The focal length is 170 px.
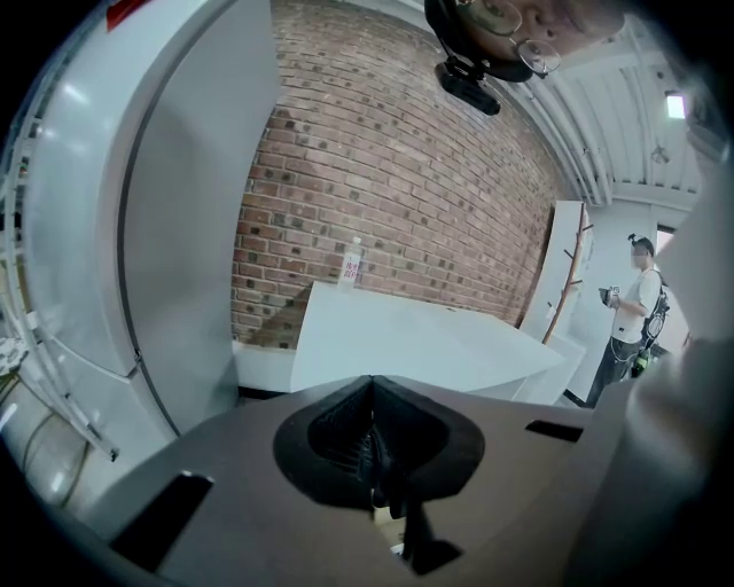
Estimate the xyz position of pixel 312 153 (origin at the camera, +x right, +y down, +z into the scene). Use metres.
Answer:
(-0.223, -0.562, 0.559)

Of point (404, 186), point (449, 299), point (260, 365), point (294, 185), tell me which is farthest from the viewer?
point (449, 299)

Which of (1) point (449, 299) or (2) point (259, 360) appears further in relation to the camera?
(1) point (449, 299)

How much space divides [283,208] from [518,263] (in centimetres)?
157.3

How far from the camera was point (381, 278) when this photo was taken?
32.12 inches

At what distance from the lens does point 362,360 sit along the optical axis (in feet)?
1.018

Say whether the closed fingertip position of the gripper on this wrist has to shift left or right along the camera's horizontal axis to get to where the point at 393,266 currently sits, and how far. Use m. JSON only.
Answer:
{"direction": "right", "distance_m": 0.112}

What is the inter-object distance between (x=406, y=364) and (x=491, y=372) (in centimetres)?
25.0

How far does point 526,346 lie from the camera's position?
622 millimetres

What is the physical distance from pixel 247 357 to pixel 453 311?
1.096 m

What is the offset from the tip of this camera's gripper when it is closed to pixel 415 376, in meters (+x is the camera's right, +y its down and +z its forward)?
(0.080, 0.101, 0.192)

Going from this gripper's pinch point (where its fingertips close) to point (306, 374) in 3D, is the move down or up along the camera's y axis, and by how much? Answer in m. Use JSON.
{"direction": "down", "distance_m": 0.065}

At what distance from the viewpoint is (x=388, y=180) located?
2.210 feet

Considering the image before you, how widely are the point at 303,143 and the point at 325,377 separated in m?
0.804

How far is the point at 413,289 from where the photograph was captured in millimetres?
885

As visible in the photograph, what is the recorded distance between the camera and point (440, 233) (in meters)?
0.824

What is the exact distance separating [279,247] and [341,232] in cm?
26.3

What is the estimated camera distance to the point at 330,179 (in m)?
0.614

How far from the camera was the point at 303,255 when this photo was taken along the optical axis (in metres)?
0.686

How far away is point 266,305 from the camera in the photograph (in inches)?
27.79

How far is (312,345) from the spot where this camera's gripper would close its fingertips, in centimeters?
23.0

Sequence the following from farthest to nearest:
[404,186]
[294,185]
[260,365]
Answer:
[260,365] → [404,186] → [294,185]

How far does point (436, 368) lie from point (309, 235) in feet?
2.119

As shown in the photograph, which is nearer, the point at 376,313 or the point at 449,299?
the point at 376,313

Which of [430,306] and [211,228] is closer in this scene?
[211,228]

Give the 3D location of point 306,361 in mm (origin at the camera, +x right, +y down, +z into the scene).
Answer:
(-100, 109, 261)

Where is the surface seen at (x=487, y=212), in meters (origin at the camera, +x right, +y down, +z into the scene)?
(0.714, -0.491, 0.863)
